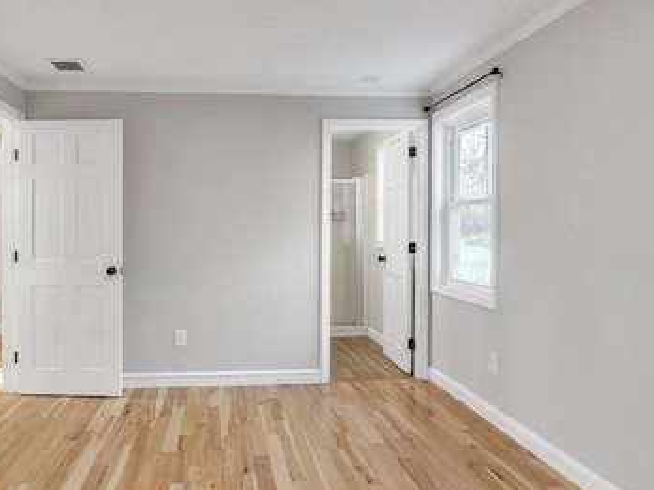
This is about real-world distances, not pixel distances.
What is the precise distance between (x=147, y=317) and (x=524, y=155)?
2795 mm

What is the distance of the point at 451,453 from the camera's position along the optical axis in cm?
292

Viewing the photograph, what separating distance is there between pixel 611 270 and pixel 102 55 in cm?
305

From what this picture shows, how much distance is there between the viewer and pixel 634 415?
2372mm

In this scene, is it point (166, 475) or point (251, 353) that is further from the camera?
point (251, 353)

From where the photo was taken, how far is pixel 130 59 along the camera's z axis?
318 centimetres

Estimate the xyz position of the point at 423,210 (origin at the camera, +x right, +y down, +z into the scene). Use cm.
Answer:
(73, -28, 427)

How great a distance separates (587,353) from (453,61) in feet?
6.64

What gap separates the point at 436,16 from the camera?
2.82 meters

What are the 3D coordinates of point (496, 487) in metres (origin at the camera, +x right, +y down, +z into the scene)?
(0.78, 1.15, 2.57)

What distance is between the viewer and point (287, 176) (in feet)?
13.2

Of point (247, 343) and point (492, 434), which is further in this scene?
point (247, 343)

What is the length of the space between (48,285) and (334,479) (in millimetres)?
2432

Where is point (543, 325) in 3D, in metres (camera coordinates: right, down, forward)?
(1.12, 0.43, 2.95)

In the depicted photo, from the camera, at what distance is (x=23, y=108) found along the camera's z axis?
11.6 feet

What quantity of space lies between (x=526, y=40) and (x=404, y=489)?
8.12 ft

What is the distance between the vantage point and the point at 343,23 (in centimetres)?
281

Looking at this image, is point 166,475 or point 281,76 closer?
point 166,475

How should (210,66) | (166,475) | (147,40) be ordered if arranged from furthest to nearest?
1. (210,66)
2. (147,40)
3. (166,475)

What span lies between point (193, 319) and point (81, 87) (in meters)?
1.97

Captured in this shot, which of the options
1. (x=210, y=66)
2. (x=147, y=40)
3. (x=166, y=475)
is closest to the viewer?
(x=166, y=475)

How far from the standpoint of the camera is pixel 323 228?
161 inches

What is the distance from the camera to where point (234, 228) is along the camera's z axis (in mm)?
3924
